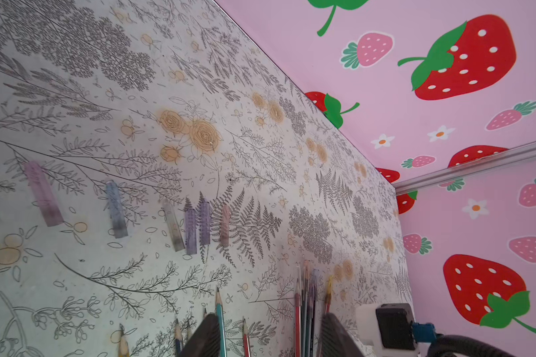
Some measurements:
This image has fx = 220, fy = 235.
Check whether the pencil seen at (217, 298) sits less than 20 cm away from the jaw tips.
yes

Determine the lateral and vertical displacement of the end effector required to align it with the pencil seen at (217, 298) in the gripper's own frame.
left: 6.1 cm, then down: 11.9 cm

